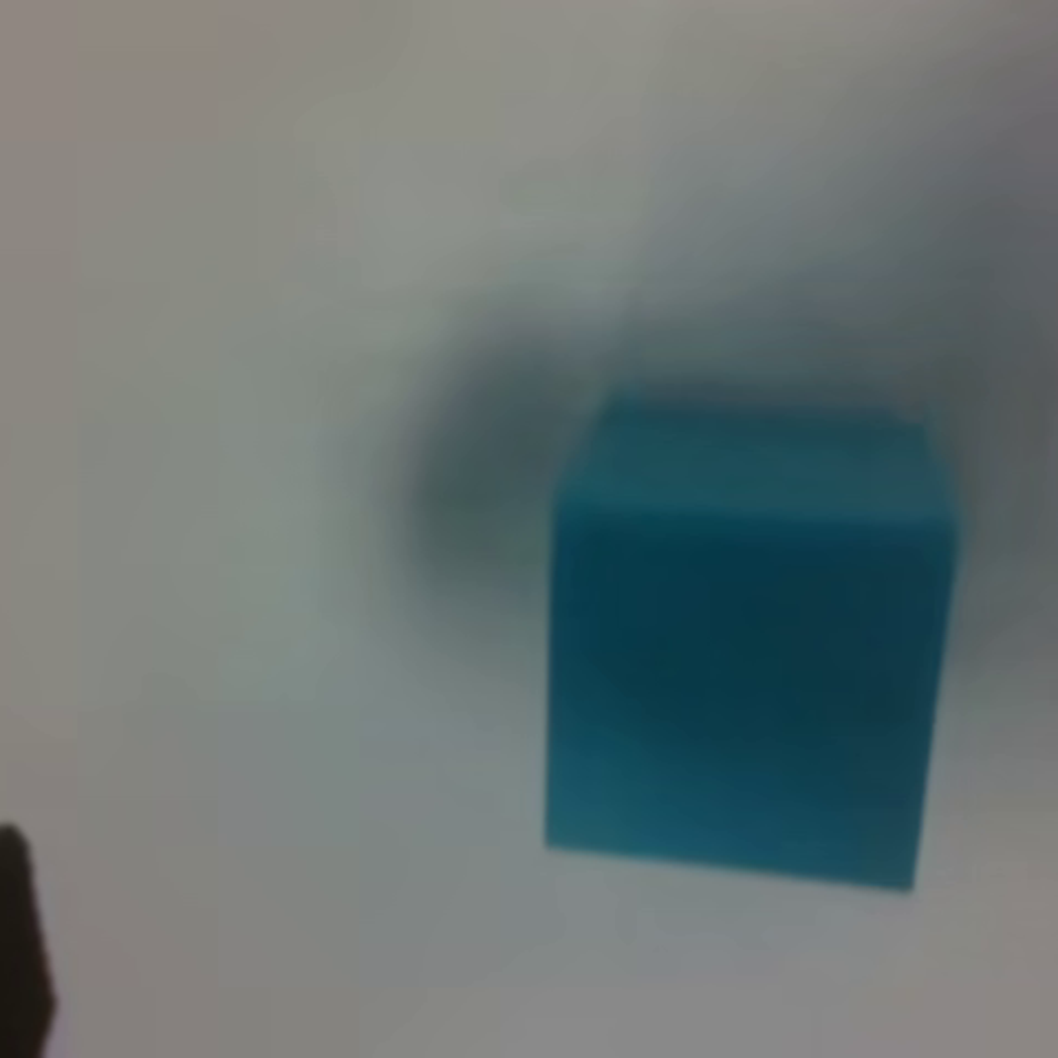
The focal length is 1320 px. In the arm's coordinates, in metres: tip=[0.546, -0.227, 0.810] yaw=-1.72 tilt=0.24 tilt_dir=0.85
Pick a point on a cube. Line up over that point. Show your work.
Cube: at (746, 640)
Going straight down, the gripper lands at: (581, 769)
Offset right in the picture ≈ 0.016 m
Offset up in the picture ≈ 0.016 m
Picture right, in the arm's axes = (cos(yaw), sin(yaw)) = (cos(-1.72), sin(-1.72)) = (-0.149, -0.989)
Picture up, in the arm's axes = (-sin(yaw), cos(yaw)) = (0.989, -0.149)
Move = offset right × picture right + offset up × picture up = 0.016 × (-0.149, -0.989) + 0.016 × (0.989, -0.149) = (0.013, -0.018) m
New position = tip + move = (0.546, -0.227) + (0.013, -0.018) = (0.559, -0.245) m
Distance to move = √(0.013² + (-0.018)²) = 0.022 m
Lined up before the move (within 0.02 m)? 0.022 ≥ 0.02, so no
